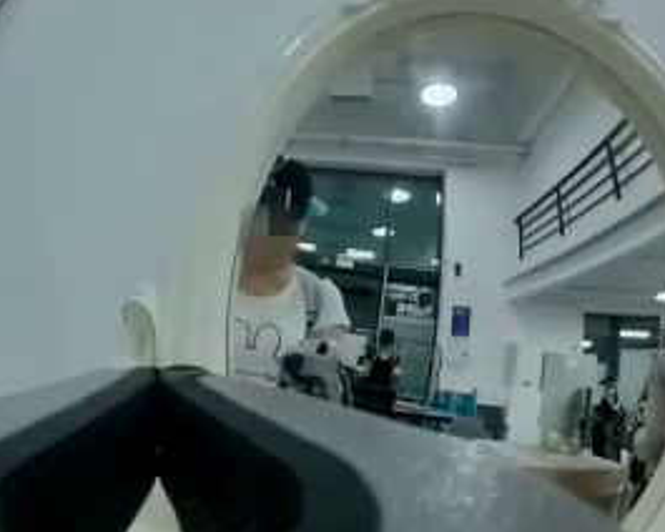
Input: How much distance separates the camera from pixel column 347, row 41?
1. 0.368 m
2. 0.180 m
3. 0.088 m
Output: 1.
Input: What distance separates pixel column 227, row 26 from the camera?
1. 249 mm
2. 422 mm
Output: 2.
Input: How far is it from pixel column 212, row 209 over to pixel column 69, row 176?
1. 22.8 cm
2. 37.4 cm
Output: 1.
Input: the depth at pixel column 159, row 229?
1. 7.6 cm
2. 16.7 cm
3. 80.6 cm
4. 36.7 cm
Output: 4.
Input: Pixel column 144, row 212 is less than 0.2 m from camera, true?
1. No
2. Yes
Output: 1.
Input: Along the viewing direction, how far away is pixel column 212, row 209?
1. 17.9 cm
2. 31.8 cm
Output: 2.
